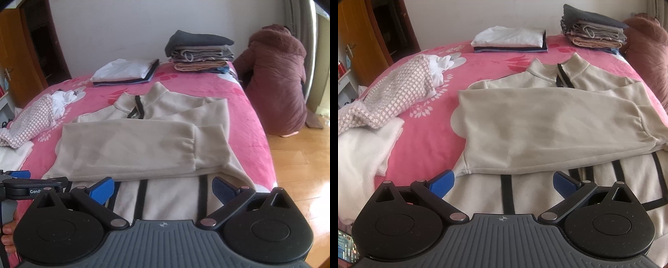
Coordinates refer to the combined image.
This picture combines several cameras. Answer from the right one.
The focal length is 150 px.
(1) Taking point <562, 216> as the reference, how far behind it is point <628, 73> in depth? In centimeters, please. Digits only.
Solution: 29.1
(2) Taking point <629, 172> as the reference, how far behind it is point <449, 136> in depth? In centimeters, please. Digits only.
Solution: 10.5
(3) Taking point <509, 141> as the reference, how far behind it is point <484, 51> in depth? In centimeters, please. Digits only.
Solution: 30.9
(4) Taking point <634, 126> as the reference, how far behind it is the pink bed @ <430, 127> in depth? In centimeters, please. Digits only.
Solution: 8.8
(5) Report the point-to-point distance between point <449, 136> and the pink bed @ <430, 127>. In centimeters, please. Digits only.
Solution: 6.0
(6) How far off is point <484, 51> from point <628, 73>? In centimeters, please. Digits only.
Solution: 54.7
